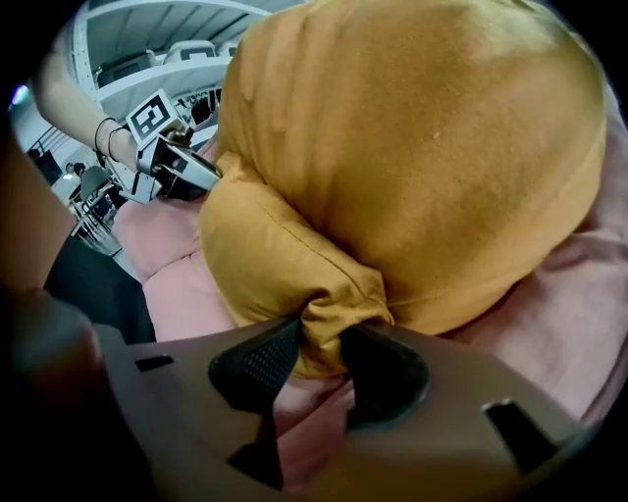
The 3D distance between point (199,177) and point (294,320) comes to 21.2 cm.
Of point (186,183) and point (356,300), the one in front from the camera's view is point (356,300).
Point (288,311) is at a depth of 10.2 cm.
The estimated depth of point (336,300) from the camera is 9.0 cm.
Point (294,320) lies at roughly 9.3 cm from the camera.
